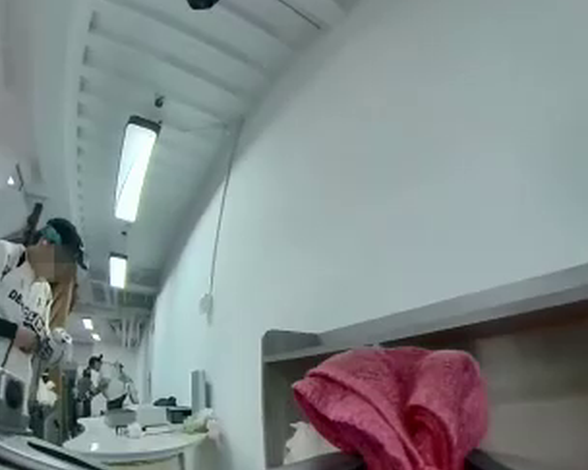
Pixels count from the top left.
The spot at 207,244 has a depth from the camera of 189.4 cm.
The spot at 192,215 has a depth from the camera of 283.8 cm.
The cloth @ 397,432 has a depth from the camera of 7.4 cm.
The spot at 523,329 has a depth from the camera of 24.5 cm.
